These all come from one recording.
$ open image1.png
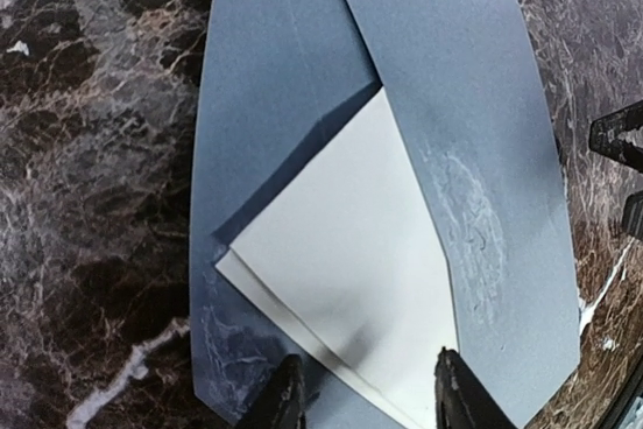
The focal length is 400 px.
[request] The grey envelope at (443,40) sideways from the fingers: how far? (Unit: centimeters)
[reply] 2.4 centimetres right, more or less.
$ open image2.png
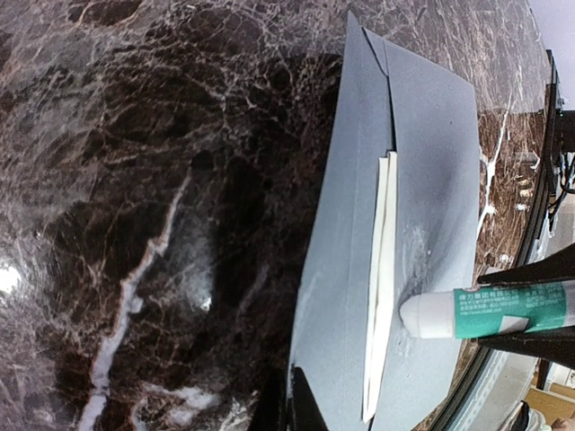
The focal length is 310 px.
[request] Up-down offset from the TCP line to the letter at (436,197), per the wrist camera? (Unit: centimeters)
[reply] You need 4.0 centimetres up.
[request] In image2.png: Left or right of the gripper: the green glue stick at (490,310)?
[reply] Right for the green glue stick at (490,310).
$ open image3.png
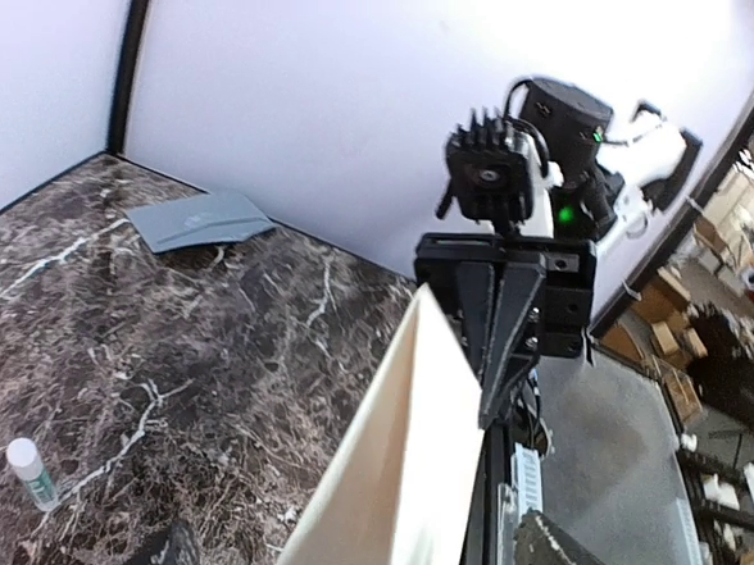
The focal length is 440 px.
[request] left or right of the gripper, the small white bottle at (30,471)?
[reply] My answer: left.
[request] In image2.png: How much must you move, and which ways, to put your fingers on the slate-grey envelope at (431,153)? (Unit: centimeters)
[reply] 6.9 centimetres right, 6.1 centimetres up and 7.0 centimetres forward to get there.
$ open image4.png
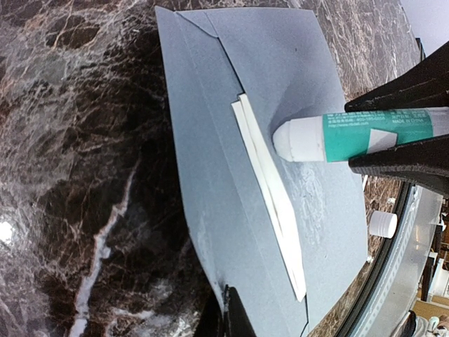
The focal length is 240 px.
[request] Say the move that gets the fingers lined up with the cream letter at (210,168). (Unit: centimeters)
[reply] That's 0.6 centimetres left and 4.9 centimetres up.
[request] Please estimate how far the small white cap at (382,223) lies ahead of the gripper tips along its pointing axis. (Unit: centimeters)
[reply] Approx. 8.5 centimetres.
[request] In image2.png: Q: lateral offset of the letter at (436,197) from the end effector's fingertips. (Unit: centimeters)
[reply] Looks like 7.3 centimetres right.
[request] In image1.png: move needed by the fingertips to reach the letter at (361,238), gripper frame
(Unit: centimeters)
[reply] Move 0.3 centimetres left, 2.4 centimetres up and 2.6 centimetres forward.
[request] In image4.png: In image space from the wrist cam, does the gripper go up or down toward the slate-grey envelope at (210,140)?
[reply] The gripper should go up.
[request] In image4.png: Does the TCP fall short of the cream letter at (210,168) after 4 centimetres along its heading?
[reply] No
